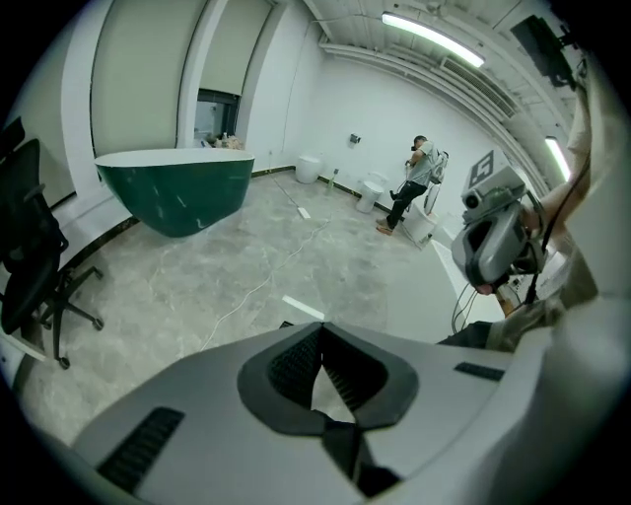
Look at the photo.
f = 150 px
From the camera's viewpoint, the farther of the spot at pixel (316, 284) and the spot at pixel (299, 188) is the spot at pixel (299, 188).
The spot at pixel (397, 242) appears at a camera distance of 2.00 m.
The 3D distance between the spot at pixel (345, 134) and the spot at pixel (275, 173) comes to 1.50 m.
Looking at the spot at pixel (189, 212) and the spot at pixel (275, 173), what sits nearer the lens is the spot at pixel (189, 212).
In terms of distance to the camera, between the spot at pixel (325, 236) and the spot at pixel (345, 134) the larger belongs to the spot at pixel (345, 134).
